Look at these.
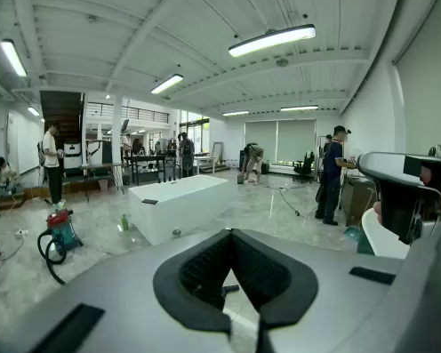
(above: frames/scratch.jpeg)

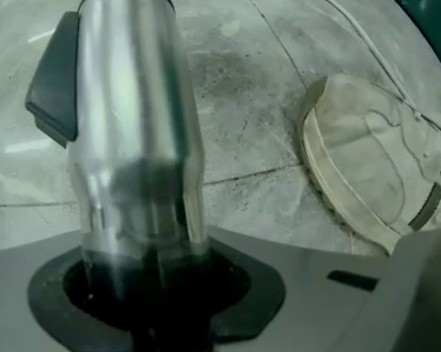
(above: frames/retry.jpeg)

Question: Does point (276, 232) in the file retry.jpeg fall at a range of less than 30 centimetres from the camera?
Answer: Yes.

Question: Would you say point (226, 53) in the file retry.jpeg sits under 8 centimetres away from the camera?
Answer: No.

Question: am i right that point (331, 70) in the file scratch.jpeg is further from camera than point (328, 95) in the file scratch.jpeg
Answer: No.

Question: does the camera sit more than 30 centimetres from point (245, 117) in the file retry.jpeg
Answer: No.

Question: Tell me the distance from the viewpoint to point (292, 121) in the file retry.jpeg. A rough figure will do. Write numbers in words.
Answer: Fifteen centimetres.

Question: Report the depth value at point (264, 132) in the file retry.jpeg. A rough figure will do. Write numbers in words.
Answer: Fourteen centimetres.

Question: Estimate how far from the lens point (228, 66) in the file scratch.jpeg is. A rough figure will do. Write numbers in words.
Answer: Two hundred twenty-three centimetres.

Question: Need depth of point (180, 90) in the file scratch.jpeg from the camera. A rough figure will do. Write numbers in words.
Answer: Three hundred thirty-nine centimetres.

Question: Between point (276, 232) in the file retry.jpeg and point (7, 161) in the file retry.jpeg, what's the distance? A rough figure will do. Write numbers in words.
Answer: Twenty-two centimetres.

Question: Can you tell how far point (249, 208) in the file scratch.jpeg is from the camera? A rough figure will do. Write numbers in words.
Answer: Two hundred fifty-seven centimetres.

